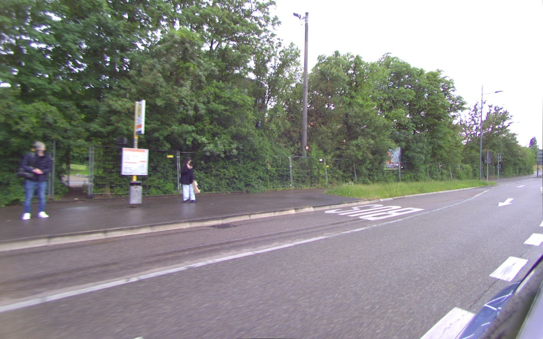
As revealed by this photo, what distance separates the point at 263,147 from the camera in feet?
50.1

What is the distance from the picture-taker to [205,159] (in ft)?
46.6

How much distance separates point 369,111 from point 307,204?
49.2 ft

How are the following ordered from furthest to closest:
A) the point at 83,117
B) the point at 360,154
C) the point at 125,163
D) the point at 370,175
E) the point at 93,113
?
the point at 370,175
the point at 360,154
the point at 83,117
the point at 93,113
the point at 125,163

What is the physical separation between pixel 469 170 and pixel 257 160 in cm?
3644

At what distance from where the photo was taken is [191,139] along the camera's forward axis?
1269 centimetres

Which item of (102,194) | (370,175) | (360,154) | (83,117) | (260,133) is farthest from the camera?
(370,175)

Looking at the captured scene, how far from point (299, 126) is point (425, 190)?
917cm

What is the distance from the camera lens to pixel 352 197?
44.7ft

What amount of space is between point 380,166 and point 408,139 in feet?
26.7

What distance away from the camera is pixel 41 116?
9.62 meters

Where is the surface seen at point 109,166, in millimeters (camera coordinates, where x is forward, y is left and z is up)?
(11194, 6327, 3)

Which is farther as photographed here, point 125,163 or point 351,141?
point 351,141

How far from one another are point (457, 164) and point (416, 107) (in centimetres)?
1472

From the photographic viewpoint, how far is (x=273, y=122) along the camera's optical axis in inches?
679

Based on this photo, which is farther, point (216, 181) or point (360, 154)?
point (360, 154)

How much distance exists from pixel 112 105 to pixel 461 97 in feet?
114

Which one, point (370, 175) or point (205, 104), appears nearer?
point (205, 104)

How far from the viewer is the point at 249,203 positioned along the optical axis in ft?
34.6

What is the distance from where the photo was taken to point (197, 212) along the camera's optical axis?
850 cm

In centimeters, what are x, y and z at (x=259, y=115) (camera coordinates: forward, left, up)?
(1812, 55, 315)

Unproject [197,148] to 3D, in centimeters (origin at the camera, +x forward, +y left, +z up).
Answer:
(1368, 344, 83)

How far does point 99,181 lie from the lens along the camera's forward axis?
1110cm
